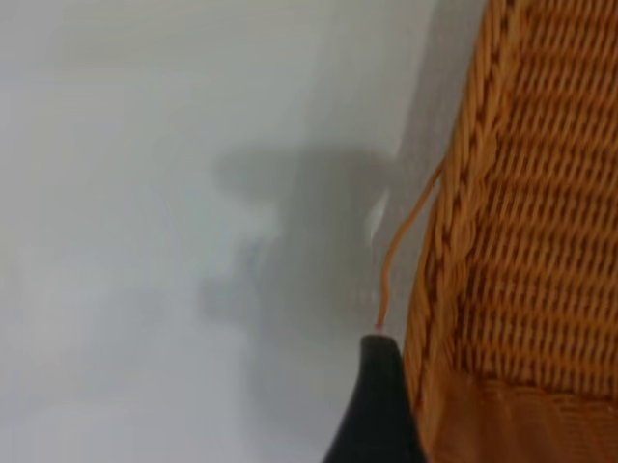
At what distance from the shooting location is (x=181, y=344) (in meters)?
0.35

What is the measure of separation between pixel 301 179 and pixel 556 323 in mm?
167

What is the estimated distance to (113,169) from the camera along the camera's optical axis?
35.6 cm

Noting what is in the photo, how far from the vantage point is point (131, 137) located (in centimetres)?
35.6

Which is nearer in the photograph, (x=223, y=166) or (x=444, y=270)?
(x=444, y=270)

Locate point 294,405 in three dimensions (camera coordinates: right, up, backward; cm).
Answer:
(-1.3, -10.0, -35.4)

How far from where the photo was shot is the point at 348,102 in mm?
354

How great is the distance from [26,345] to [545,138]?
12.86 inches

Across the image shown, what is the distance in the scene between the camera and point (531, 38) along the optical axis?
1.112ft

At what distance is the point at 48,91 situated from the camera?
1.172 ft

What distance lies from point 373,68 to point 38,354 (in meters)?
0.26

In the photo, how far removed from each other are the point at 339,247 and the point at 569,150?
0.14 meters

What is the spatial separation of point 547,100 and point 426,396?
0.19 meters

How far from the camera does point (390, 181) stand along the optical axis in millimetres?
353

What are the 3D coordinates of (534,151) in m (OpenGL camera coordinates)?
(0.124, 0.049, -0.337)

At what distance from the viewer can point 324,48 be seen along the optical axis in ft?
1.16

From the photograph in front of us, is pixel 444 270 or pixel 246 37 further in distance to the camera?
pixel 246 37

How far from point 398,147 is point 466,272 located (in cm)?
8.4

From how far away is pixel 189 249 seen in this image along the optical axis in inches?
13.99

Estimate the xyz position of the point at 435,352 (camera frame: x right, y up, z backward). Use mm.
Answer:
(53, -50, -261)
